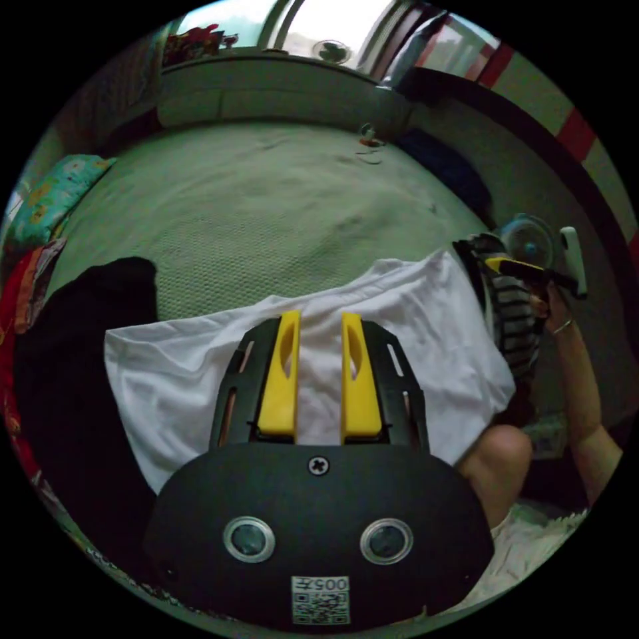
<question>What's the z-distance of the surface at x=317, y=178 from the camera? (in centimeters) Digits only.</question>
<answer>45.7</answer>
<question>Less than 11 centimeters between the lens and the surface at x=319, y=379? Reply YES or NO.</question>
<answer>NO</answer>
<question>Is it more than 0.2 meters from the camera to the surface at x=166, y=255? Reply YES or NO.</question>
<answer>YES</answer>
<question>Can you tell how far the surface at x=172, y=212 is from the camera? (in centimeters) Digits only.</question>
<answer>27.9</answer>
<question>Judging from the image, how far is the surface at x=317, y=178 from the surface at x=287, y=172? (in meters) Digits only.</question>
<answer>0.093</answer>
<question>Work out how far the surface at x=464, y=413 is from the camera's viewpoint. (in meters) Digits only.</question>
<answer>0.281</answer>
